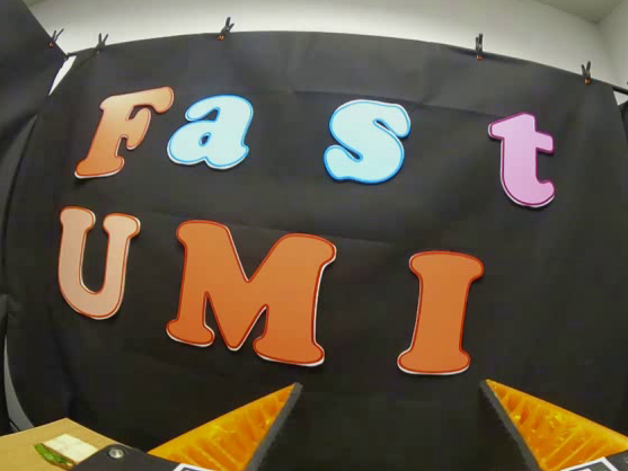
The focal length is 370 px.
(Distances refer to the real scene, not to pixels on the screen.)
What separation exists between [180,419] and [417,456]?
543mm

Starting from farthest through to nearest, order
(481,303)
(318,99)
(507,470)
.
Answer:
(318,99) > (481,303) > (507,470)

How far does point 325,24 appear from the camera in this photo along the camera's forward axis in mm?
1389

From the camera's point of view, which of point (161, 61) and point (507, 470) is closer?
point (507, 470)

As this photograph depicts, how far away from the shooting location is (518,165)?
72.1cm

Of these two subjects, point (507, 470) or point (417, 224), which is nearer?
point (507, 470)

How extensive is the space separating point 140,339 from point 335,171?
0.622m

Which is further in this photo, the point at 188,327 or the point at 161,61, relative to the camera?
the point at 161,61

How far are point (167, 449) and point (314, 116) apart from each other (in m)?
0.818

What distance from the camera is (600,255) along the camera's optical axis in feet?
2.154

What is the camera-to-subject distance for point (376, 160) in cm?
76.0

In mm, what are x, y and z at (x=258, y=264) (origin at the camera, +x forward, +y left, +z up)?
(739, 116, -67)

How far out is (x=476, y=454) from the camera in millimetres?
620

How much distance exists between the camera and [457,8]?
4.479 feet

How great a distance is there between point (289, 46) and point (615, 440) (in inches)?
42.23

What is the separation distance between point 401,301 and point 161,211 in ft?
1.909

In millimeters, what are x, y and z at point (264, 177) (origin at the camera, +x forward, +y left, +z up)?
(781, 113, 143)

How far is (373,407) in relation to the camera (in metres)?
0.667

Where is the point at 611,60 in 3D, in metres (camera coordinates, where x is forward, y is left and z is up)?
(1.155, -1.470, 1.057)

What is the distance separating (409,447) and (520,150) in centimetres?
82.9

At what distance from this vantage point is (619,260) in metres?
0.643

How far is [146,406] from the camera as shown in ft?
2.309

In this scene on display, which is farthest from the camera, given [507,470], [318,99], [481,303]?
[318,99]
